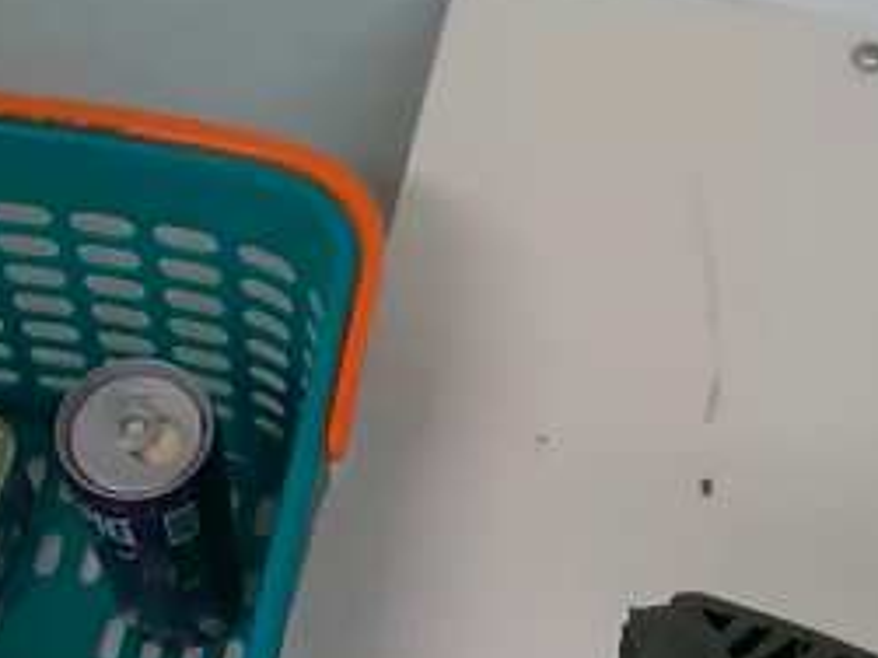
### The can located at (138, 428): how wide in m? Just the number.
0.051

### Depth of the can located at (138, 428) from the viewer in m? Just the number.
0.468

